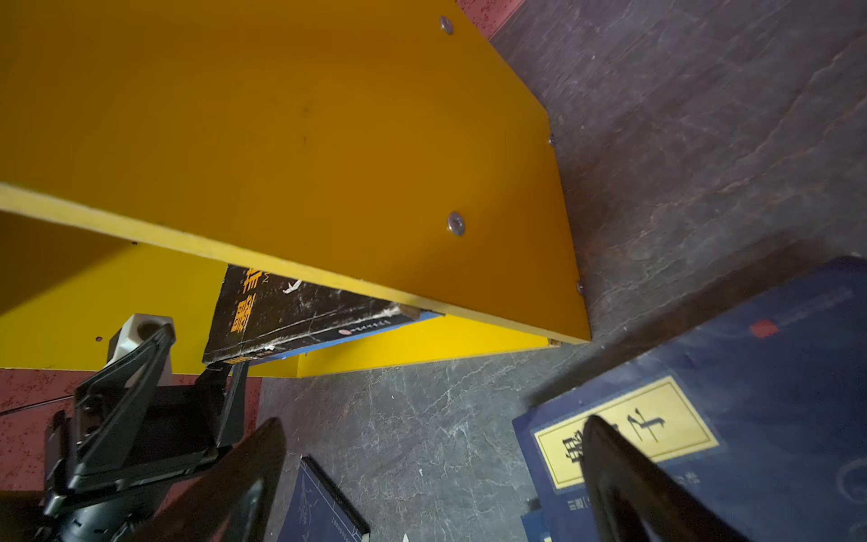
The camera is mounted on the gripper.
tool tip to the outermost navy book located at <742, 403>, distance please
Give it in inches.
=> 5.6
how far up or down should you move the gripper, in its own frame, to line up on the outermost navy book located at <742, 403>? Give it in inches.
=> 0.9 down
